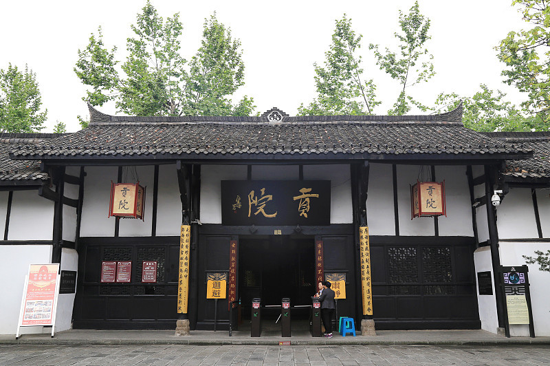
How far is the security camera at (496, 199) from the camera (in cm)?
973.4
